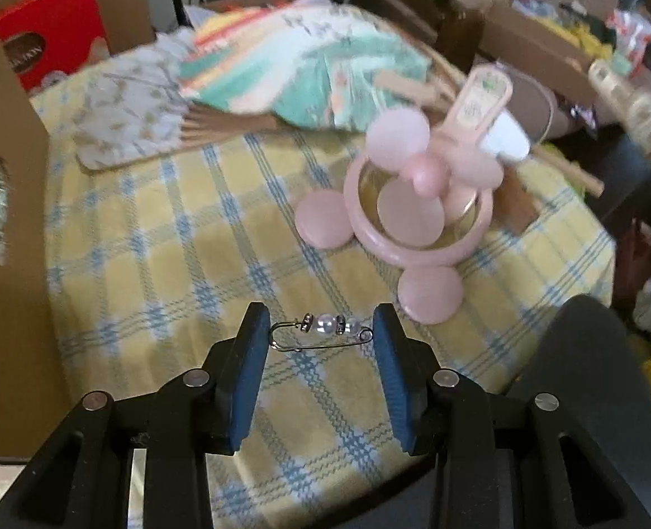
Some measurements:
### depth of the point located at column 306, row 72
Use cm. Just the number.
21.6

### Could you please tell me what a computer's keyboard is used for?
A keyboard is used to type text and enter commands into a computer.

### please estimate depth for the yellow checked tablecloth located at column 187, row 257
Use cm. Just the number.
17.2

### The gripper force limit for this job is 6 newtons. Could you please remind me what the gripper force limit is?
6 newtons

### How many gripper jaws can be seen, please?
There are two gripper jaws.

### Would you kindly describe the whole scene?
A cluttered table is covered with a yellow and blue checked cloth, with patterned folding fans and a pink plastic object with rounded parts on top. Cardboard and assorted items surround it. In the foreground, a black gripper with blue pads holds a metal pin decorated with beads.

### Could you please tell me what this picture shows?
A black gripper holds a beaded safety pin above a table covered with a checked cloth, with fans and a pink plastic object lying on it.

### What is the true 3D distance from the point at column 400, row 34 to the point located at column 306, row 72? Use cm. Just the number.
16.5

